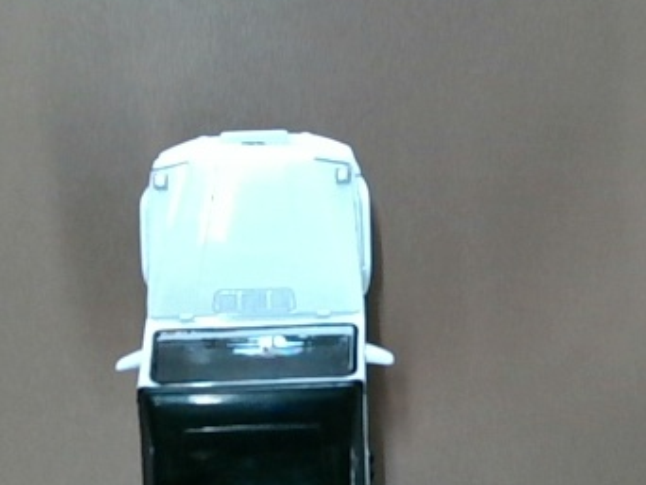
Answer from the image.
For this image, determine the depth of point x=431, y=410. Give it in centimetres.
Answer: 18.6
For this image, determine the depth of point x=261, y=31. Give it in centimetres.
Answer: 18.2
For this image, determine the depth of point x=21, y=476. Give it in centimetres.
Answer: 18.4
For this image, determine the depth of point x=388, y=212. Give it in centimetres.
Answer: 18.4
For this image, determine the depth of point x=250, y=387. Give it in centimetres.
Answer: 13.6
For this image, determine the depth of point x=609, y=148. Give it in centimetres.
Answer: 18.5
